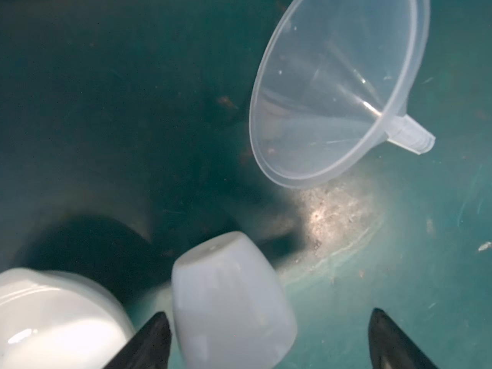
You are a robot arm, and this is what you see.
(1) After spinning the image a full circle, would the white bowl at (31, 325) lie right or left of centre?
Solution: Left.
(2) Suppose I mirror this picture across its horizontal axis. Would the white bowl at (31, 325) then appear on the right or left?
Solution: Left.
